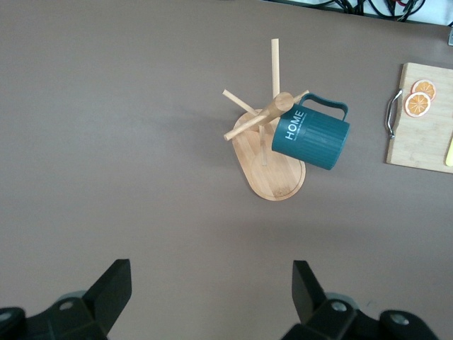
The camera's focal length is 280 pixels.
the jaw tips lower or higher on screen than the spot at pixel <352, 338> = Higher
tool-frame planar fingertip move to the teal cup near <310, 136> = Right 126 mm; up 94 mm
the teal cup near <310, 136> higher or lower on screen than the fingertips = Higher
